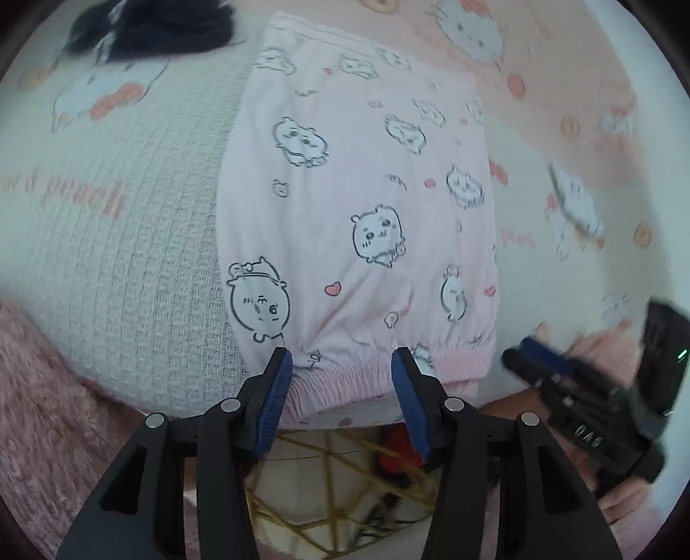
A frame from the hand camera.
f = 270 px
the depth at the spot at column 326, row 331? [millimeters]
approx. 118 millimeters
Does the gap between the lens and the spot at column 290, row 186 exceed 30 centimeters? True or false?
false
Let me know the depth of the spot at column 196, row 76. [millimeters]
approx. 118 millimeters
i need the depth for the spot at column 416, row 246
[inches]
approx. 5.6 inches
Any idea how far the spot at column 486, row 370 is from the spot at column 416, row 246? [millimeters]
approx. 89 millimeters
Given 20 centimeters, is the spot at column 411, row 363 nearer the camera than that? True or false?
true
